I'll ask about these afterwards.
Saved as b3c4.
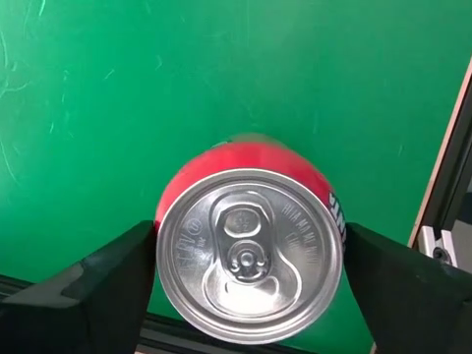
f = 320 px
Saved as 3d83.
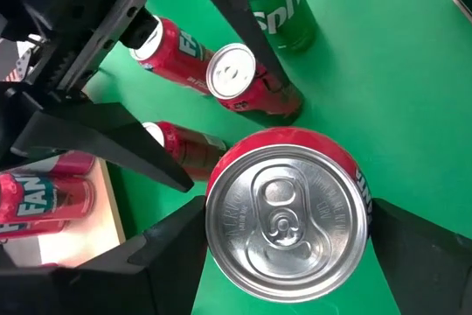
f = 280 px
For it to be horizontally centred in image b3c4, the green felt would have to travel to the right.
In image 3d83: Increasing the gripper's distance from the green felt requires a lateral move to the left.
